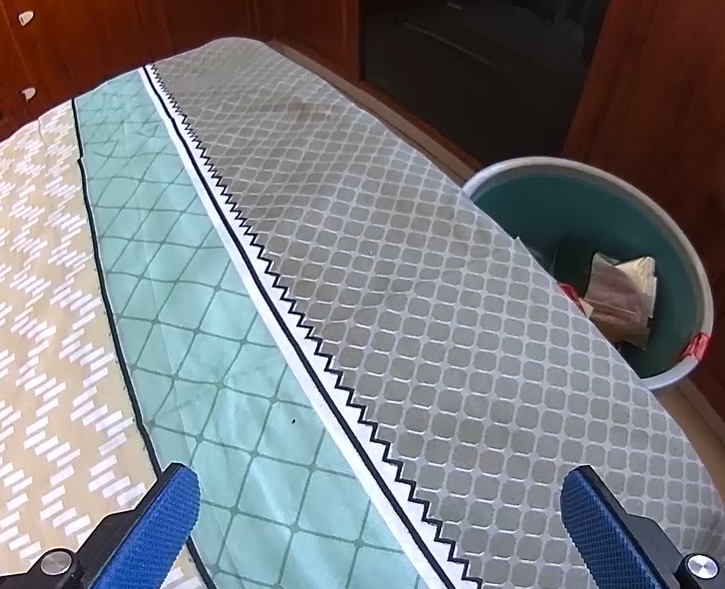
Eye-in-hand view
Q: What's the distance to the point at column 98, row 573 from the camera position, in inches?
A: 2.3 inches
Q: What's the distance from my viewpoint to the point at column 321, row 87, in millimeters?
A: 352 millimeters
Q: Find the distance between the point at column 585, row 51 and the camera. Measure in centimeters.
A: 53.3 centimeters
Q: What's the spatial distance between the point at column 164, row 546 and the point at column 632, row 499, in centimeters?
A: 18.9 centimeters
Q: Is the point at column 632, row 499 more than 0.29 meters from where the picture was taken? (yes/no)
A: No
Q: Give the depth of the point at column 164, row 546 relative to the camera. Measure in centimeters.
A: 8.3 centimeters
